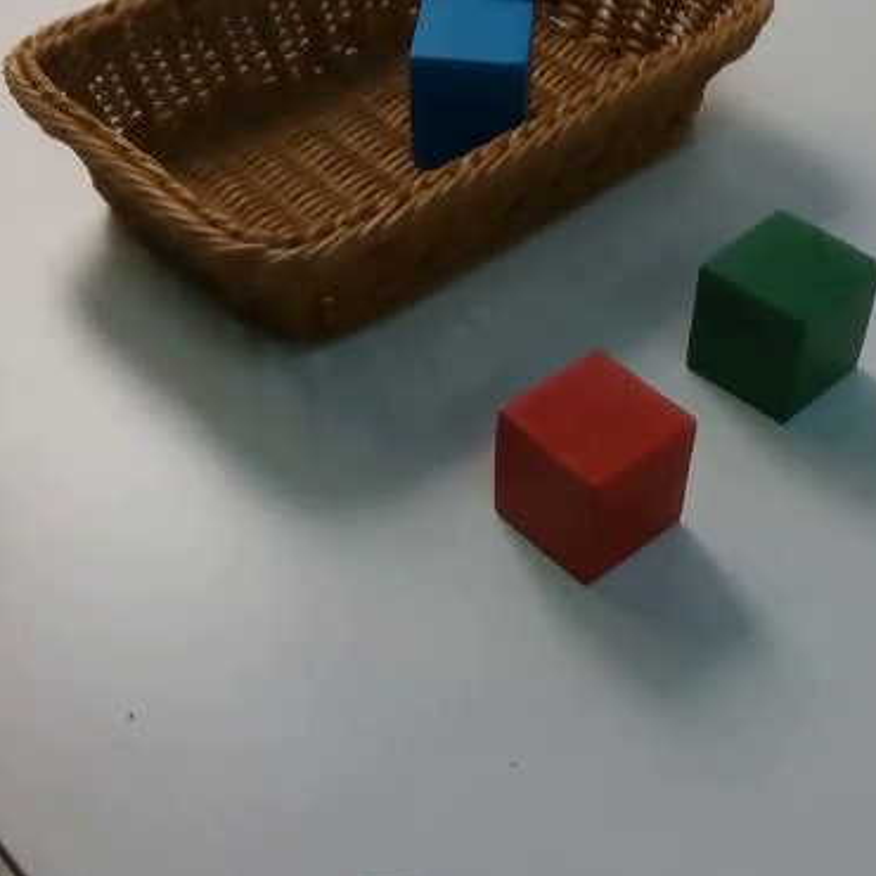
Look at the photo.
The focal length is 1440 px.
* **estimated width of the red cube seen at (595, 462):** 0.074 m
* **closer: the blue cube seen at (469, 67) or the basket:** The basket
